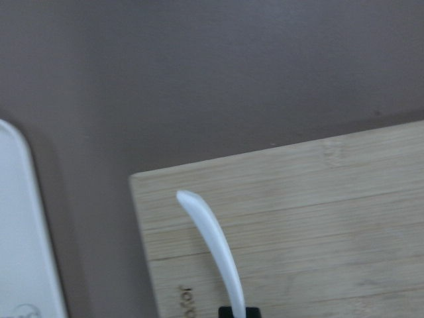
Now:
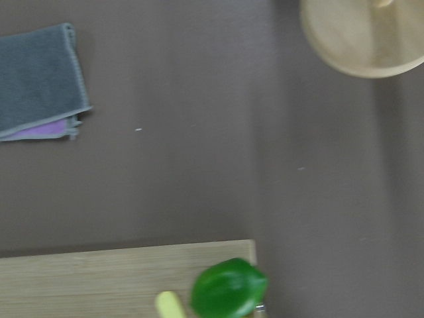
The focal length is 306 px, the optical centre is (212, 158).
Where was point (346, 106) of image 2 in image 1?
out of view
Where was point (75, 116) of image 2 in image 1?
out of view
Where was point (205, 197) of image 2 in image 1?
out of view
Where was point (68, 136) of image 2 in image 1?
out of view
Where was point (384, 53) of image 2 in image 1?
out of view
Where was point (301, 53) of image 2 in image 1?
out of view
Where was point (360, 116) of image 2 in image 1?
out of view
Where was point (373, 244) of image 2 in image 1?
out of view
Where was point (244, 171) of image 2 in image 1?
out of view
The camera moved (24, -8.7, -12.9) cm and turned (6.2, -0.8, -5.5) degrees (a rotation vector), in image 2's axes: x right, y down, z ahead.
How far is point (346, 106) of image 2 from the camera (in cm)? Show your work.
In image 1: out of view, so can't triangulate
Depth ≈ 31.4 cm
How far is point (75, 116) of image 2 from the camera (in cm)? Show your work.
In image 1: out of view, so can't triangulate
Depth ≈ 35.3 cm
